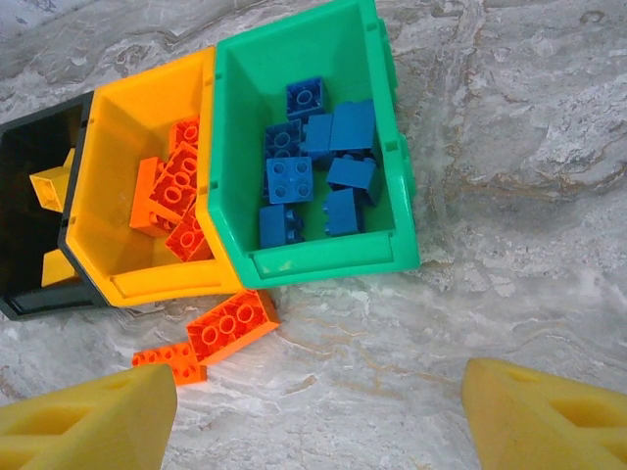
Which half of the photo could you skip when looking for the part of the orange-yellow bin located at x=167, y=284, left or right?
right
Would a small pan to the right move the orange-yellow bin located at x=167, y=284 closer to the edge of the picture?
yes
